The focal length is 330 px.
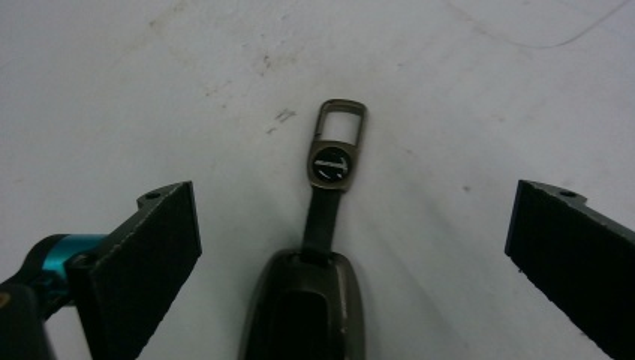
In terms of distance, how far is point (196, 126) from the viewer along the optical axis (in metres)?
0.152

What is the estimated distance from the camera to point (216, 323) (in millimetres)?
122

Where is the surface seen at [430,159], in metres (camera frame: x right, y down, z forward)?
(0.047, -0.008, 0.134)

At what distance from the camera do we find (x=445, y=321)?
11.4 cm

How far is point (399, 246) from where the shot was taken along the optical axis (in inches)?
4.90

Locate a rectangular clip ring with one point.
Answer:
(333, 165)

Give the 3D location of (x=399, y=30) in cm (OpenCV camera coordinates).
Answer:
(4.0, -7.2, 15.8)

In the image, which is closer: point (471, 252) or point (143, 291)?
point (143, 291)

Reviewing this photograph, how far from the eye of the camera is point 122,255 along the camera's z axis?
6.2 centimetres

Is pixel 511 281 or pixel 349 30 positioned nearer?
pixel 511 281

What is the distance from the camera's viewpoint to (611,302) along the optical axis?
64 mm

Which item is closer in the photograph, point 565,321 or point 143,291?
point 143,291

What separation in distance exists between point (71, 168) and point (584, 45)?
0.242 metres

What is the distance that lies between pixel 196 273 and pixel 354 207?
2.68 inches

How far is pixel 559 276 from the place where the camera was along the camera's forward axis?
0.250 feet

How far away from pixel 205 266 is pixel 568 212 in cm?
11.9

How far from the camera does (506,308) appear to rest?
0.113 meters

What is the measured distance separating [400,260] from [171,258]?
8.1 cm
